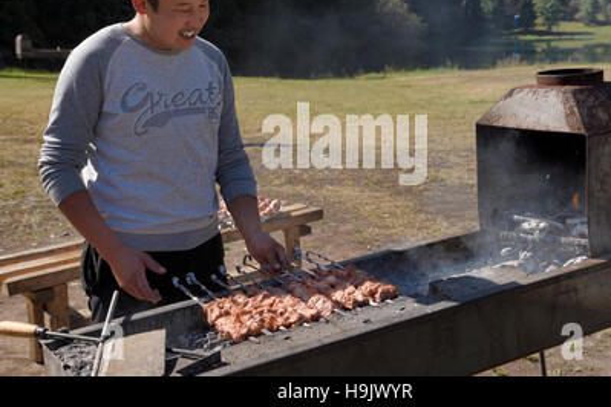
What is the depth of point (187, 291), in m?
2.66
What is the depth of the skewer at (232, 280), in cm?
295.5
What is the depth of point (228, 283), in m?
2.79
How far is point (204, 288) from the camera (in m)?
2.67
